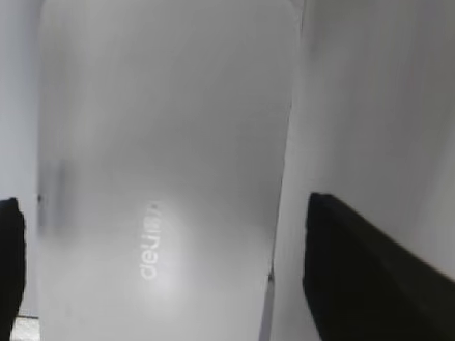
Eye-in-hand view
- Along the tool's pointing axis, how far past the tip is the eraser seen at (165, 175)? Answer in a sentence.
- In the gripper's forward direction, the gap from the tips to the eraser seen at (165, 175) measures 0.018 m.
